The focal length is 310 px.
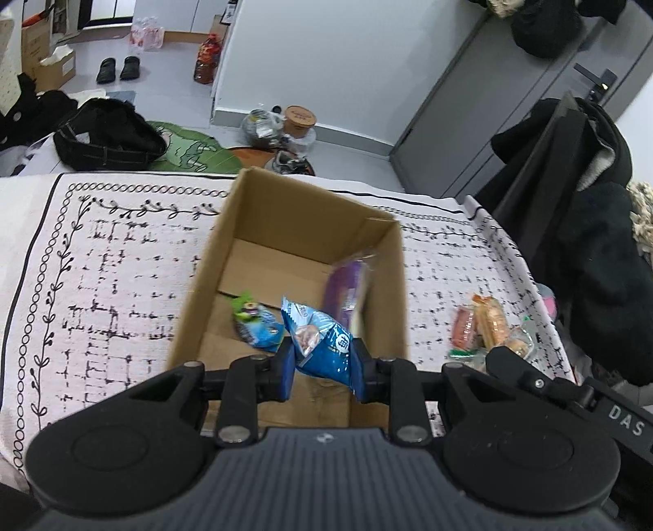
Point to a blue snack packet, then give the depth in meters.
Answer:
(323, 341), 0.143 meters

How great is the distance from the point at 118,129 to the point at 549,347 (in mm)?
1181

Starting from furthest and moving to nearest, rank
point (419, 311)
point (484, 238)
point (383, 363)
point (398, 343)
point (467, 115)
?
point (467, 115)
point (484, 238)
point (419, 311)
point (398, 343)
point (383, 363)

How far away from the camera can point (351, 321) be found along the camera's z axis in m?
0.249

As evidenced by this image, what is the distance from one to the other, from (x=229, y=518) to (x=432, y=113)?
4.932 ft

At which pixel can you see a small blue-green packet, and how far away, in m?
[255,320], 0.248 m

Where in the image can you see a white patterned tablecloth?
(102, 278)

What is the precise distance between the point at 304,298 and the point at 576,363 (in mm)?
549

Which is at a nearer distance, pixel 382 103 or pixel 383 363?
pixel 383 363

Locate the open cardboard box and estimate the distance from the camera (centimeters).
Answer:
(394, 269), 25.7 centimeters

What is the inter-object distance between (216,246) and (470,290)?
35.6 centimetres

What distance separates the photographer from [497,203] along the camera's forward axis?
606 millimetres

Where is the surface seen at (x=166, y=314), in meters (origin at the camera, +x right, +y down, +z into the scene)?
(-0.146, 0.038, 0.253)

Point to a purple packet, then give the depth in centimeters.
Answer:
[347,286], 27.4 centimeters

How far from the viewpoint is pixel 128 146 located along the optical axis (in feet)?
2.437

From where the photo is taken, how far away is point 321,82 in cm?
110.3

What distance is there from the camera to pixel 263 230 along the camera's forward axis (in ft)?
1.000

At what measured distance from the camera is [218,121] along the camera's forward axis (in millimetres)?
1125

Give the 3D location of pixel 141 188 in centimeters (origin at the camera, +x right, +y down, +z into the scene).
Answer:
(-21.6, -9.9, 30.4)

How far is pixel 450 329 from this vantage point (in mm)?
360

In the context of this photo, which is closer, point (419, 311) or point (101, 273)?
point (101, 273)

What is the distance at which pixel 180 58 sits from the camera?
1373mm
